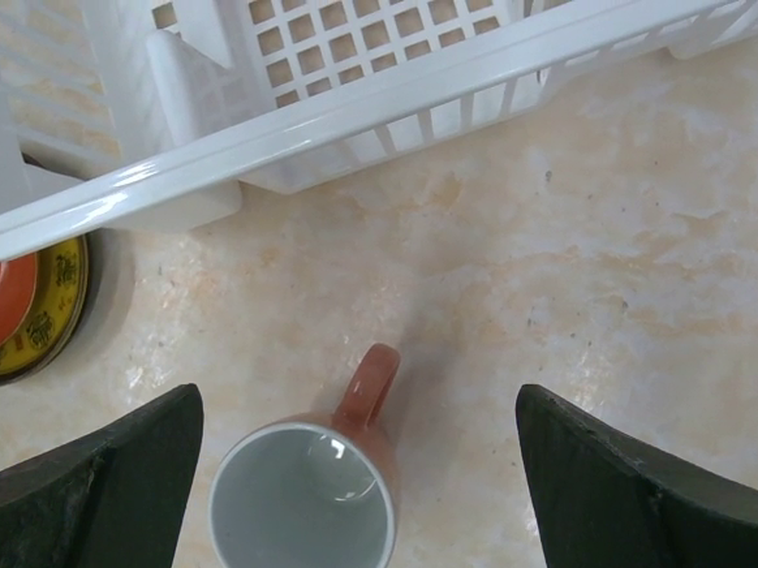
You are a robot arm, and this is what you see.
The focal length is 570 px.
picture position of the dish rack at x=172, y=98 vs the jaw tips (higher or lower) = Higher.
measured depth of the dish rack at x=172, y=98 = 23.9 cm.
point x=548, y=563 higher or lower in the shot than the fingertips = Lower.
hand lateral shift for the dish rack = 8.2 cm left.
